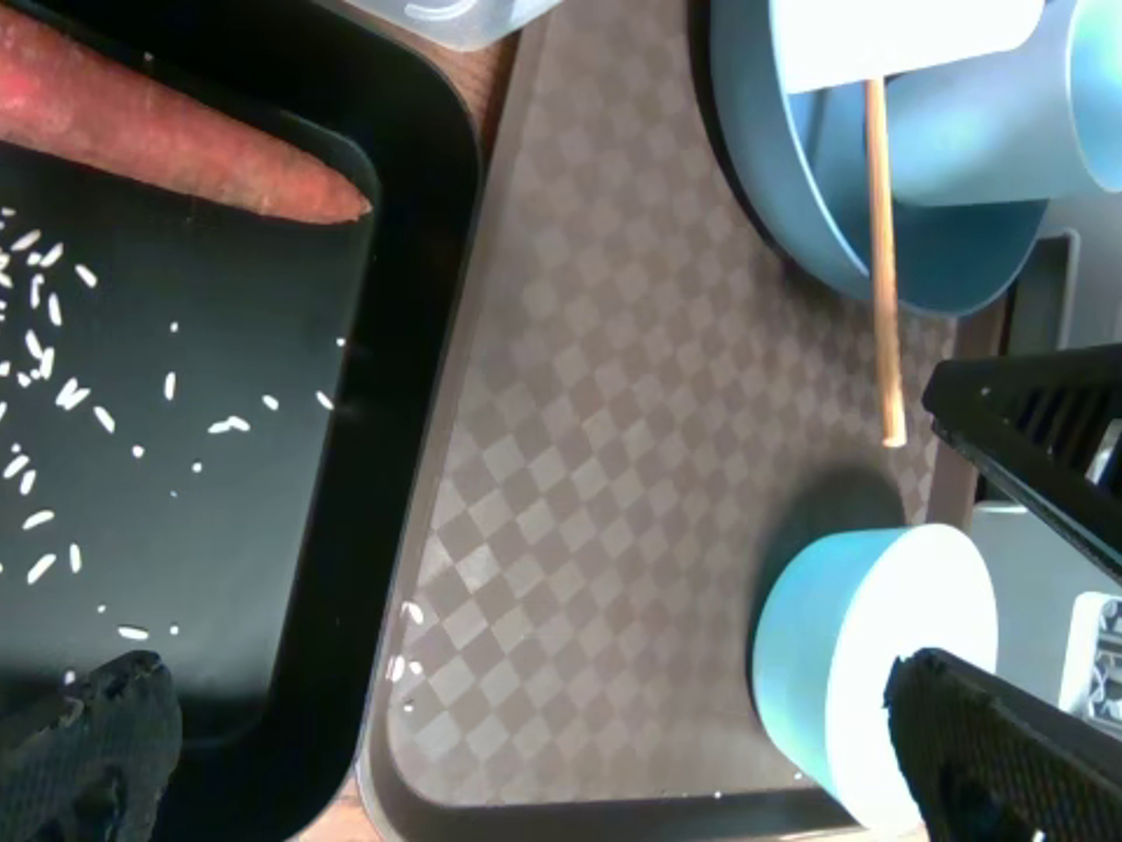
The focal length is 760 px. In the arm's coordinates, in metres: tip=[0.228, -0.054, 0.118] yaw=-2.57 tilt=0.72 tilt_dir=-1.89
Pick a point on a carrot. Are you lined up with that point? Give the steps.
Carrot: pixel (82, 129)
Going straight down, the gripper lands at: (257, 540)
Gap right in the picture ≈ -0.041 m
Gap up in the picture ≈ 0.092 m
Picture right, in the arm's axes = (cos(yaw), sin(yaw)) = (cos(-2.57), sin(-2.57)) = (-0.841, -0.541)
Picture up, in the arm's axes = (-sin(yaw), cos(yaw)) = (0.541, -0.841)
Move = gap right × picture right + gap up × picture up = -0.041 × (-0.841, -0.541) + 0.092 × (0.541, -0.841) = (0.084, -0.055) m
Goal = tip + move = (0.228, -0.054) + (0.084, -0.055) = (0.312, -0.109) m
Distance to move = √(0.084² + (-0.055)²) = 0.100 m
Lined up (within 0.02 m)? 0.100 ≥ 0.02, so no
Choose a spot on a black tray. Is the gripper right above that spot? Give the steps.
Black tray: pixel (244, 305)
Going straight down, the gripper lands at: (257, 540)
Gap right in the picture ≈ -0.004 m
Gap up in the picture ≈ 0.061 m
Picture right, in the arm's axes = (cos(yaw), sin(yaw)) = (cos(-2.57), sin(-2.57)) = (-0.841, -0.541)
Picture up, in the arm's axes = (-sin(yaw), cos(yaw)) = (0.541, -0.841)
Move = gap right × picture right + gap up × picture up = -0.004 × (-0.841, -0.541) + 0.061 × (0.541, -0.841) = (0.036, -0.049) m
Goal = tip + move = (0.228, -0.054) + (0.036, -0.049) = (0.264, -0.103) m
Distance to move = √(0.036² + (-0.049)²) = 0.061 m
Lined up (within 0.02 m)? 0.061 ≥ 0.02, so no
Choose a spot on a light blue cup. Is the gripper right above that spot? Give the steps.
Light blue cup: pixel (1109, 94)
Going straight down, the gripper lands at: (257, 540)
Gap right in the picture ≈ 0.299 m
Gap up in the picture ≈ 0.158 m
Picture right, in the arm's axes = (cos(yaw), sin(yaw)) = (cos(-2.57), sin(-2.57)) = (-0.841, -0.541)
Picture up, in the arm's axes = (-sin(yaw), cos(yaw)) = (0.541, -0.841)
Move = gap right × picture right + gap up × picture up = 0.299 × (-0.841, -0.541) + 0.158 × (0.541, -0.841) = (-0.166, -0.295) m
Goal = tip + move = (0.228, -0.054) + (-0.166, -0.295) = (0.062, -0.349) m
Distance to move = √((-0.166)² + (-0.295)²) = 0.338 m
Lined up (within 0.02 m)? 0.338 ≥ 0.02, so no
